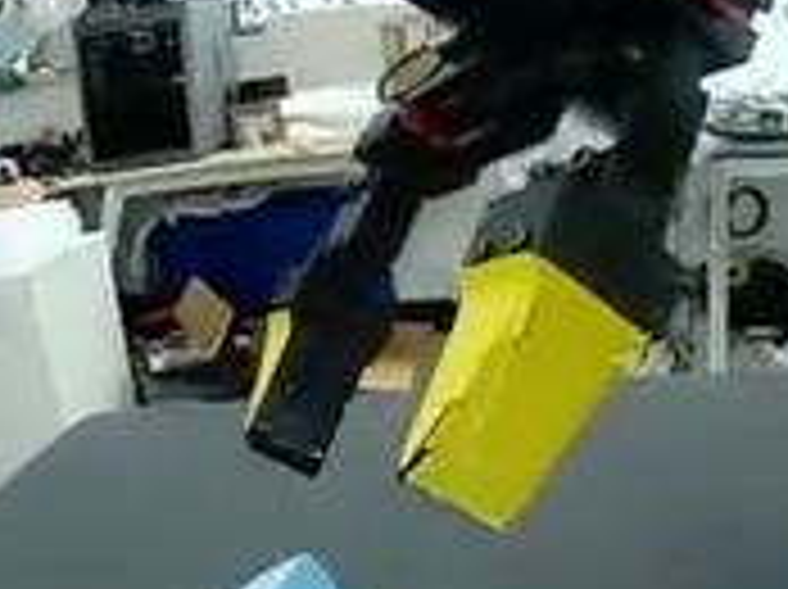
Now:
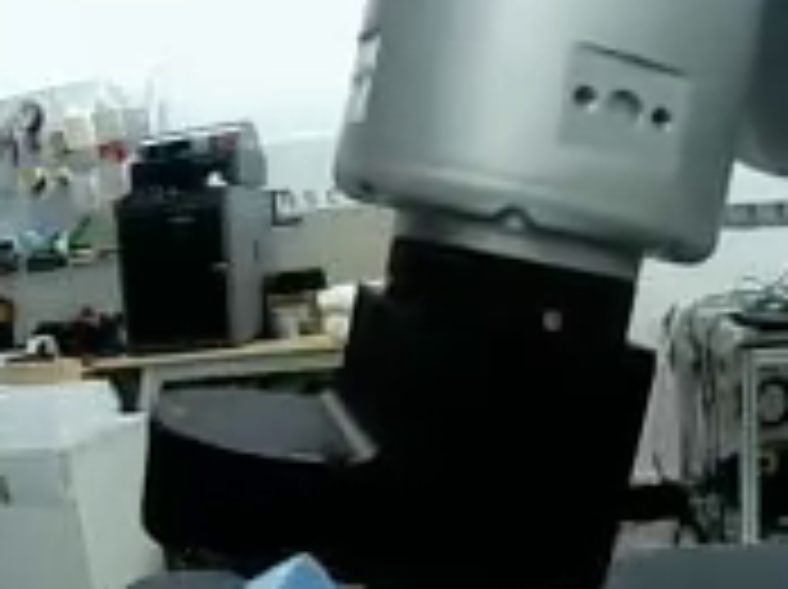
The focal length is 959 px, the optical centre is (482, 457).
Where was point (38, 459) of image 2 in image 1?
[0, 286]
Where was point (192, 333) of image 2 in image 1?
[154, 146]
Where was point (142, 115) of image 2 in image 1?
out of view
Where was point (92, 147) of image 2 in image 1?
out of view
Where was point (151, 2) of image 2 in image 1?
out of view
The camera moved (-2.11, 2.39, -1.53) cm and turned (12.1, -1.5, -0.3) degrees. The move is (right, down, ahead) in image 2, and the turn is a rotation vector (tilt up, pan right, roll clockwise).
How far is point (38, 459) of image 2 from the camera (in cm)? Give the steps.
Same point in image 1: (0, 286)
Lens distortion: too large to triangulate
Depth ≈ 202.8 cm
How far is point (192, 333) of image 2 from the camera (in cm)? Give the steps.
Same point in image 1: (154, 146)
Lens distortion: too large to triangulate
Depth ≈ 271.2 cm
